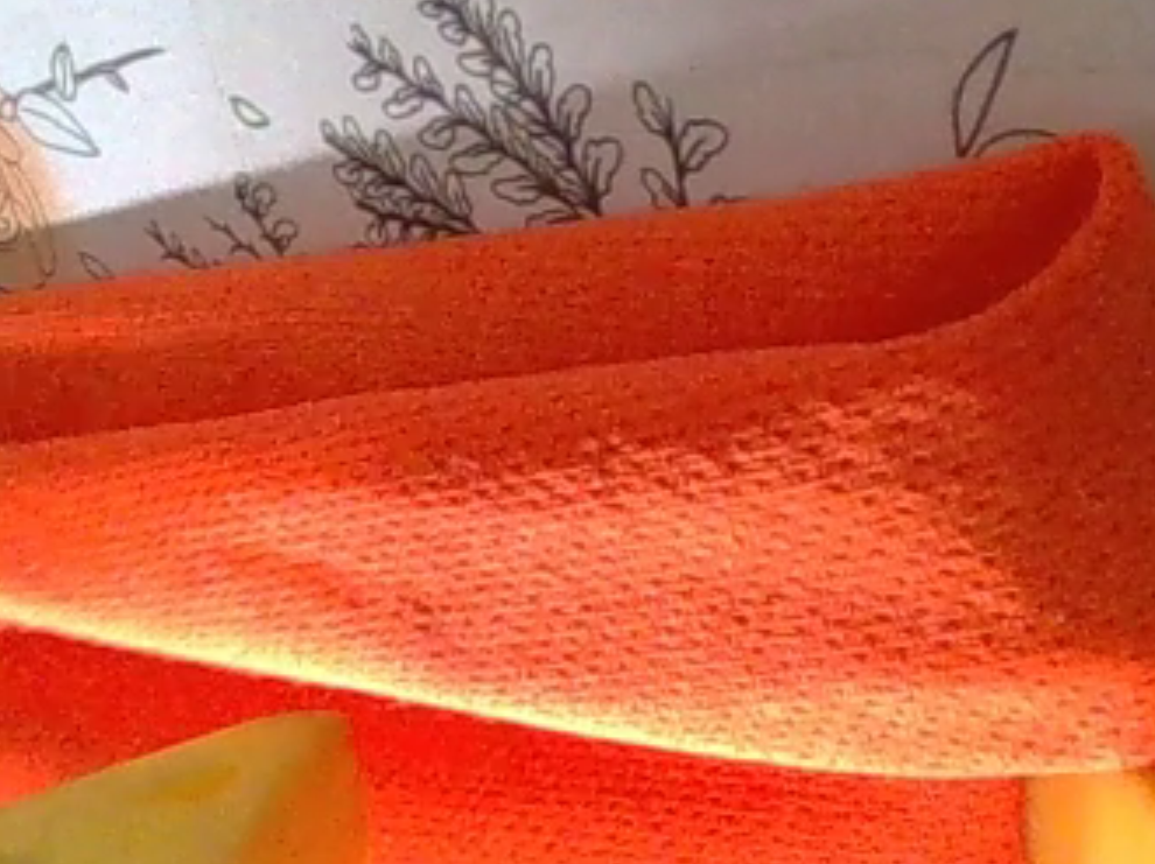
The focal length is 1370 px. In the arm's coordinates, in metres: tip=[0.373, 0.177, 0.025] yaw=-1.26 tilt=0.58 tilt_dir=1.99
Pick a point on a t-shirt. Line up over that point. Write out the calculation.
T-shirt: at (726, 466)
Where the gripper would land: (717, 774)
Gap right in the picture ≈ -0.001 m
Gap up in the picture ≈ 0.024 m
Picture right, in the arm's axes = (cos(yaw), sin(yaw)) = (cos(-1.26), sin(-1.26)) = (0.306, -0.952)
Picture up, in the arm's axes = (-sin(yaw), cos(yaw)) = (0.952, 0.306)
Move = gap right × picture right + gap up × picture up = -0.001 × (0.306, -0.952) + 0.024 × (0.952, 0.306) = (0.023, 0.008) m
New position = tip + move = (0.373, 0.177) + (0.023, 0.008) = (0.396, 0.185) m
Length of the move = √(0.023² + 0.008²) = 0.024 m
Lined up before moving (within 0.02 m)? 0.024 ≥ 0.02, so no
